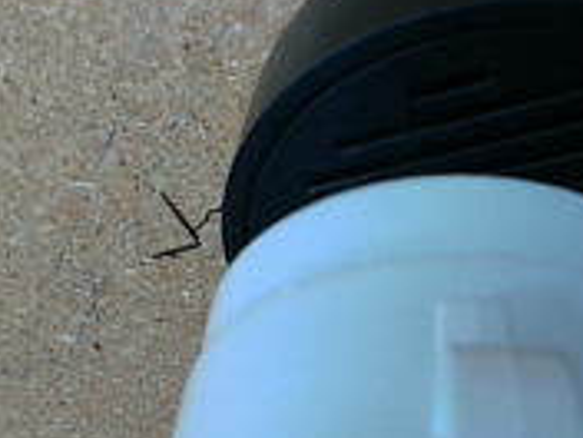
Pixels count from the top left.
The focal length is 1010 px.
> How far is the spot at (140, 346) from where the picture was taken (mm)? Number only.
276
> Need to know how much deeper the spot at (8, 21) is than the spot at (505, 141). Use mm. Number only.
39
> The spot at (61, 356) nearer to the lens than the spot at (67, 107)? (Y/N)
N.
